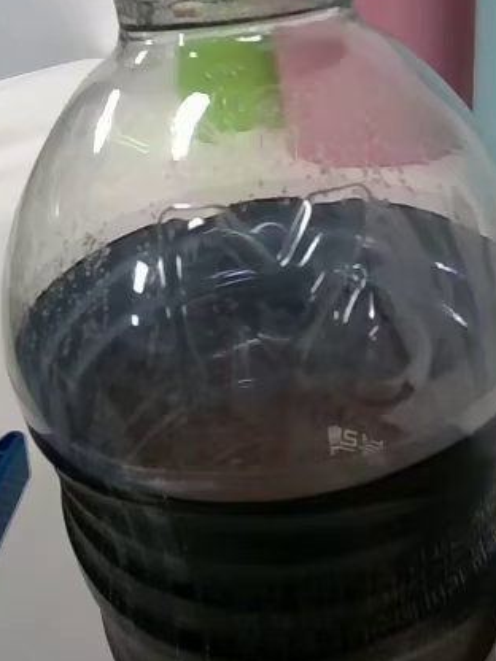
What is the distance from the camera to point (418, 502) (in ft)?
0.21

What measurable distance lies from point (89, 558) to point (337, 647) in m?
0.03

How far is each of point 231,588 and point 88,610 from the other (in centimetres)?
13.5

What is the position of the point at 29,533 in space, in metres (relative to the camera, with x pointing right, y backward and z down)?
(-0.071, -0.208, 0.066)

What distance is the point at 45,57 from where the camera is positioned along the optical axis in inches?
43.52

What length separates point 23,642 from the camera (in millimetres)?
178

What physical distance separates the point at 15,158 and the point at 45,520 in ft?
1.45

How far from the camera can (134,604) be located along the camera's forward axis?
76 millimetres

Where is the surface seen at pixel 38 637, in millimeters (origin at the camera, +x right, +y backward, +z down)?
(-58, -179, 84)

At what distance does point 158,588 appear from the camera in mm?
71

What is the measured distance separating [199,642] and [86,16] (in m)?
1.05

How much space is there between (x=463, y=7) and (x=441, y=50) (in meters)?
0.03

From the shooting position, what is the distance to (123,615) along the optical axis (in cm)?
8.0

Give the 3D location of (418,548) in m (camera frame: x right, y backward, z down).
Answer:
(0.018, -0.069, 0.023)

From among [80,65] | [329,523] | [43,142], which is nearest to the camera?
[329,523]

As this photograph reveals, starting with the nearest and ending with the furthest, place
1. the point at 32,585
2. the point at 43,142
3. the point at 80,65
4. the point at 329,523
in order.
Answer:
the point at 329,523 → the point at 32,585 → the point at 43,142 → the point at 80,65

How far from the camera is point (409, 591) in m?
0.07

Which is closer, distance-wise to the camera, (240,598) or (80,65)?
(240,598)

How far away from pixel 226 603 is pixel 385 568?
0.056 feet

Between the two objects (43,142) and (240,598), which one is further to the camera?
(43,142)

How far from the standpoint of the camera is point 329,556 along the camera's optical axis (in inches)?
2.54

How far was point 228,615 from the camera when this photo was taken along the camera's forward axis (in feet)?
0.23
